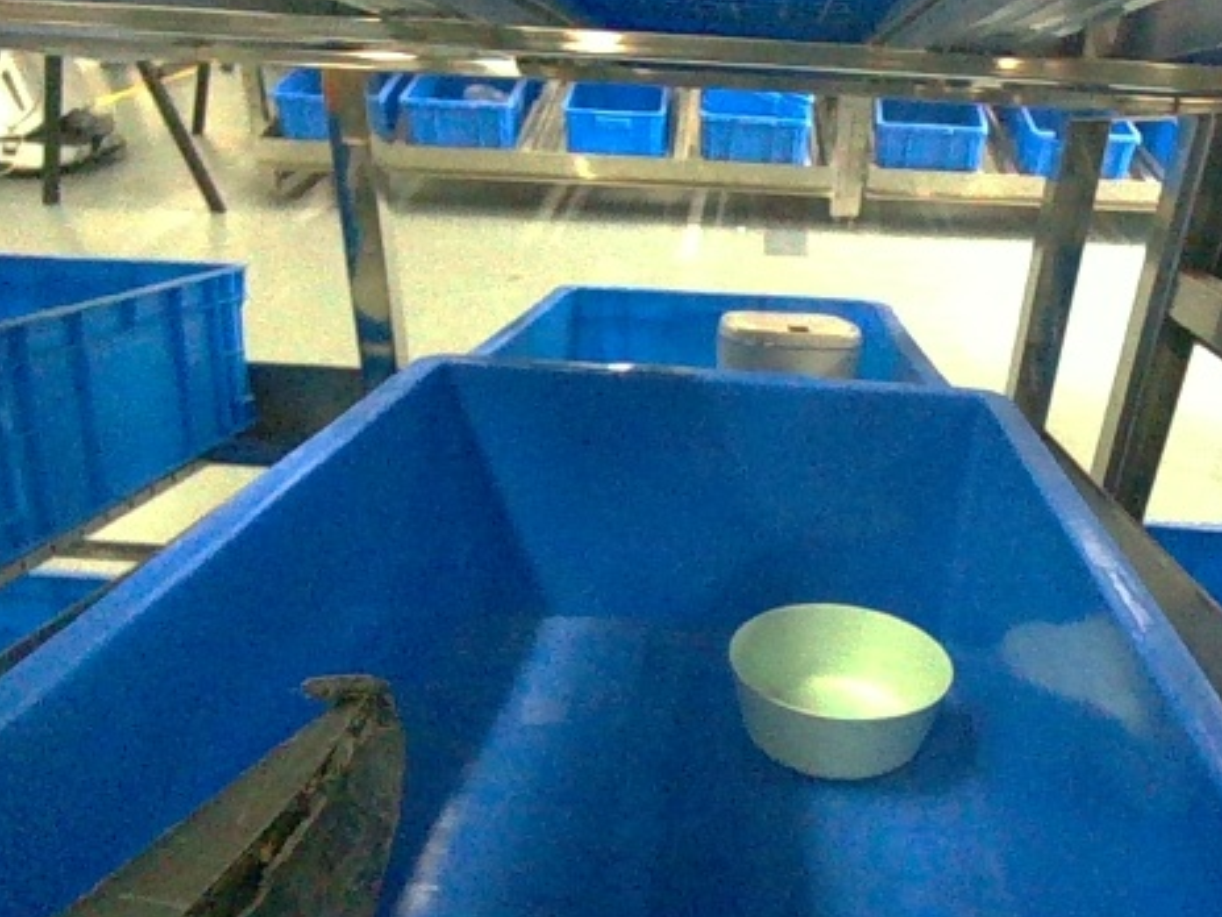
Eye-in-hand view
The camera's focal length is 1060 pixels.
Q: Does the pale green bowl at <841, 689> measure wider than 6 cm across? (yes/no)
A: Yes.
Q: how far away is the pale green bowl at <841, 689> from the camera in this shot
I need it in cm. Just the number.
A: 61.0
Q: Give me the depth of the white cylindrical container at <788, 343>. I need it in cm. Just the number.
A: 93.4
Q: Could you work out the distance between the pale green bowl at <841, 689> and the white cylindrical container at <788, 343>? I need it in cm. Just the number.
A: 40.5
